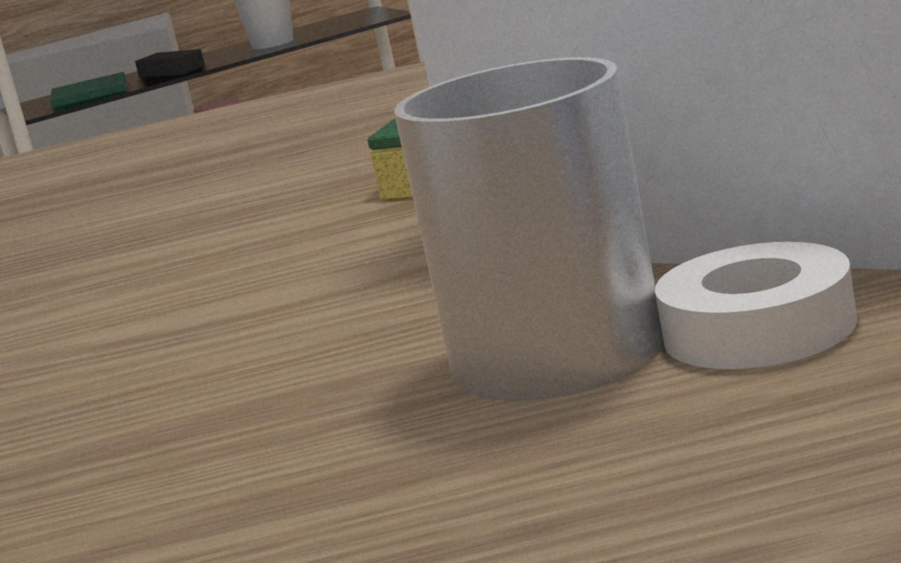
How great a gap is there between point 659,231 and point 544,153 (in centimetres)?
13.1

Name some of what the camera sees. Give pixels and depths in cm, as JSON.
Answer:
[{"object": "mug", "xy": [532, 227], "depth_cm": 50.6}]

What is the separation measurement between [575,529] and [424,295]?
22.1cm

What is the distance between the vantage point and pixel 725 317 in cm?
51.1

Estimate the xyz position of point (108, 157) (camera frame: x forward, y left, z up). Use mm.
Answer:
(1019, 209, 75)

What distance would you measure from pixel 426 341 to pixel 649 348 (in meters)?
0.09

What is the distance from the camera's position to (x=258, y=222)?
80.0 centimetres

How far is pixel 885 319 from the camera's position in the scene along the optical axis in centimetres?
52.9

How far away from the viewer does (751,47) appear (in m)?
0.57

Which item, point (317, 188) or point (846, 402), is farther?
point (317, 188)

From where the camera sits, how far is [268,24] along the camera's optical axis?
7.263 feet

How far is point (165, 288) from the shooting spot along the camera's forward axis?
727 millimetres

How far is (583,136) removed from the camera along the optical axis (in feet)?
1.65

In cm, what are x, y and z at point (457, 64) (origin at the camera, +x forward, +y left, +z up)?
(64.5, -0.3, 8.4)

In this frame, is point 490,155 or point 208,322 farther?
point 208,322

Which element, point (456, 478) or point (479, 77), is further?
point (479, 77)

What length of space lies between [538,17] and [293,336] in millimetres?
150

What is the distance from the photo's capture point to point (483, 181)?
1.651 feet
